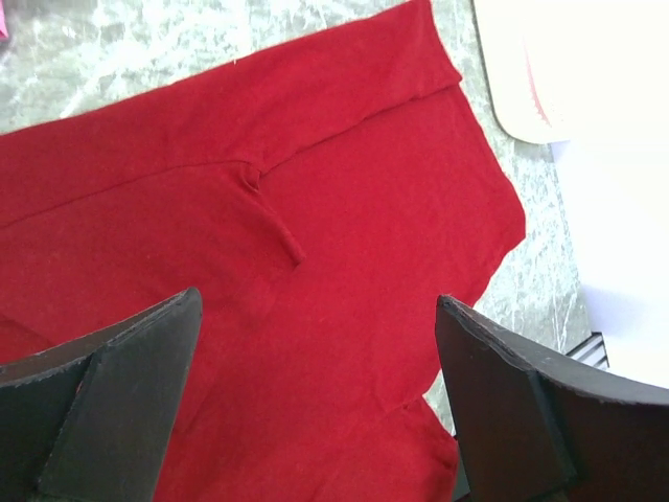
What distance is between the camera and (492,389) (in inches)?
3.73

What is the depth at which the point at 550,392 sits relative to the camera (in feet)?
0.233

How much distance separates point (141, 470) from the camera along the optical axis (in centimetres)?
10.5

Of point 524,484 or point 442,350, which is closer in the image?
point 524,484

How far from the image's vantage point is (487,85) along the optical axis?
65.7 centimetres

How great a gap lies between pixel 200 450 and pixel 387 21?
1.657 feet

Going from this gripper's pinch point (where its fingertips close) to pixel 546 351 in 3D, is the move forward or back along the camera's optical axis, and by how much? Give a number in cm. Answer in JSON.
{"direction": "back", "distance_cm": 5.6}

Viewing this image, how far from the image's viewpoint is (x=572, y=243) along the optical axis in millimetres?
769

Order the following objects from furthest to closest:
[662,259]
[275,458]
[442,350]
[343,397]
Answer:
[662,259], [343,397], [275,458], [442,350]

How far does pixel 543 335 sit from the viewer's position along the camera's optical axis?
2.128 feet

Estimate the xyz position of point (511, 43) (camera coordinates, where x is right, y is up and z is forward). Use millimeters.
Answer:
(269, 317, 611)

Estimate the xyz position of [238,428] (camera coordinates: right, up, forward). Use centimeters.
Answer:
(-7.4, -13.7, 32.0)

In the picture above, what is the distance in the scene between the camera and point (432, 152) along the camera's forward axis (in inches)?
20.92

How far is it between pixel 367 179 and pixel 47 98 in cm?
29.2

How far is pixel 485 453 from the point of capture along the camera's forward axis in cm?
9.9

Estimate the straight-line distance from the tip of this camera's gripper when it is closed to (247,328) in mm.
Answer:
201

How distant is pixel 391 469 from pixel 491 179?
42.8 cm

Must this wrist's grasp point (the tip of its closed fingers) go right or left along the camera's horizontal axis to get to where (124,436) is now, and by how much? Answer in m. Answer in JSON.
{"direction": "left", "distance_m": 0.044}

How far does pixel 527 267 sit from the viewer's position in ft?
2.131

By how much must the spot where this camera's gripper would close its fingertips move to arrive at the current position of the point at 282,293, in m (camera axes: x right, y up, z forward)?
(-0.038, -0.017, 0.212)

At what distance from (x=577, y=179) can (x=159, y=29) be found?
2.464ft

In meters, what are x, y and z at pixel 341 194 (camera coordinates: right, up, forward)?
(0.009, 0.062, 0.423)

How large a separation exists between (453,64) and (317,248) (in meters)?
0.372

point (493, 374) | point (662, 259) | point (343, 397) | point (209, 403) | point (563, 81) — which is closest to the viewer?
point (493, 374)

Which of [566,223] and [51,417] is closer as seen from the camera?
[51,417]

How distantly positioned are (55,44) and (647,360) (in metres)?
0.963

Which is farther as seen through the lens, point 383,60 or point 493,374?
point 383,60
